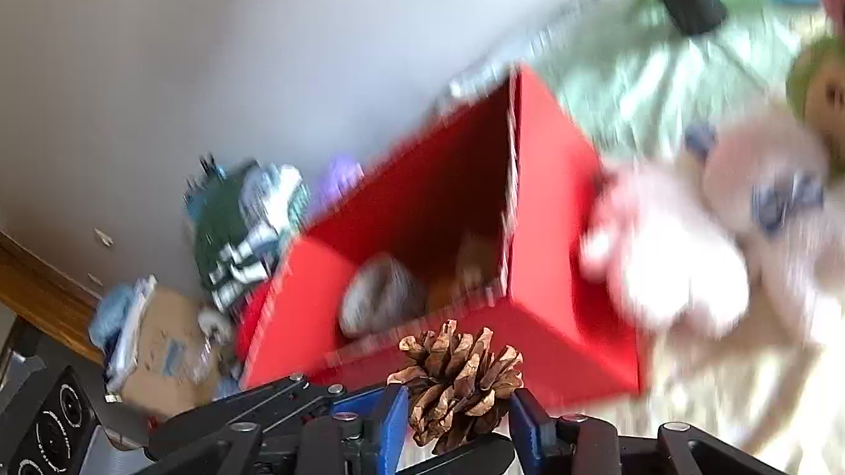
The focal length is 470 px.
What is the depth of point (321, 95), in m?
0.822
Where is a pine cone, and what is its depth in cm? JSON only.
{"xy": [460, 384], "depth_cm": 13.4}
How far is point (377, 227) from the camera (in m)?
0.448
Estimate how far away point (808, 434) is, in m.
0.180
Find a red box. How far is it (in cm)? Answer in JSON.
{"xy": [530, 189], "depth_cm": 22.8}
